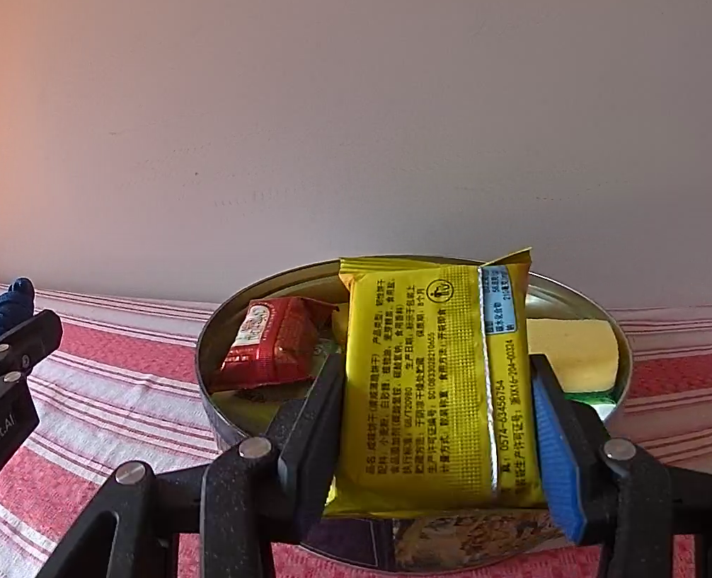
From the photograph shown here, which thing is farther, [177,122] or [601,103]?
[177,122]

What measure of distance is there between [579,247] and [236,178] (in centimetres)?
35.1

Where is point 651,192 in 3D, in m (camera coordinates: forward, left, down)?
(0.361, -0.297, -0.096)

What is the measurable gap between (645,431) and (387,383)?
24.0 cm

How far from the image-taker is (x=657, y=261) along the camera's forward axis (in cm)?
38.8

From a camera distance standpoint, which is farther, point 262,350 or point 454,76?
point 454,76

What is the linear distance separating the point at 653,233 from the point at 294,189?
37.3 centimetres

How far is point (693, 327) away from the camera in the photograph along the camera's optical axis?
0.349 metres

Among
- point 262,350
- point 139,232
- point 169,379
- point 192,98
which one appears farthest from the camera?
point 139,232

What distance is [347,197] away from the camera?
0.410 metres

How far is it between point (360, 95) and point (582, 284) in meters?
0.293

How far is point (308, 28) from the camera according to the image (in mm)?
355

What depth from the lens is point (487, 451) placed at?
9.4 cm

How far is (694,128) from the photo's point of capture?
326 mm

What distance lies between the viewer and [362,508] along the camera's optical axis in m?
0.095

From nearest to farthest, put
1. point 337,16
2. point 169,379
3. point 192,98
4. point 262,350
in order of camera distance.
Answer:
1. point 262,350
2. point 169,379
3. point 337,16
4. point 192,98

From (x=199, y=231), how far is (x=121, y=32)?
9.85 inches

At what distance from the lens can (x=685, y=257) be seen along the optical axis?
0.381 meters

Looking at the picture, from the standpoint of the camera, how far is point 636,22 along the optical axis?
0.298 metres

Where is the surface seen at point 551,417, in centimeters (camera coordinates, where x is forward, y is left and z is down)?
(8.8, -4.3, 3.0)

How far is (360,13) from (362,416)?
368 mm

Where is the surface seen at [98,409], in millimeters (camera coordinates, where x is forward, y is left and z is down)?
(263, 186, 87)

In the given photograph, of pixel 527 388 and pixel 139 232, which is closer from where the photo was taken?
pixel 527 388
